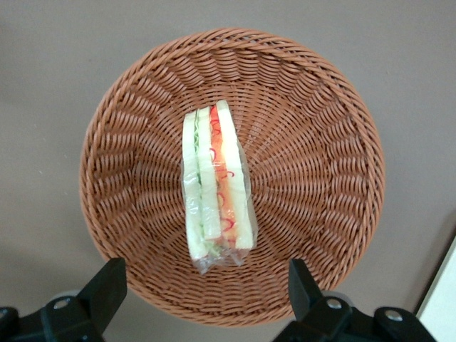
> What 3D move, in the hand's own frame, puts the fingertips on the basket located at (320, 142)? Use a full sentence.
The fingertips will meet the basket located at (320, 142) after a gripper-frame move of 0.112 m right, 0.063 m up and 0.149 m forward.
> Give the depth of the sandwich located at (216, 189) relative to the camera. Use a full sentence.
In camera coordinates, the sandwich located at (216, 189) has a depth of 0.211 m.
> sideways move needed to align with the sandwich located at (216, 189)? Use a full sentence.
The side offset from the fingertips to the sandwich located at (216, 189) works out to 0.002 m right.
> For alignment with the sandwich located at (216, 189), how much vertical motion in the tool frame does the gripper need? Use a full sentence.
Measured in the wrist cam image, the sandwich located at (216, 189)'s vertical distance from the end effector's aim line is 0.033 m up.
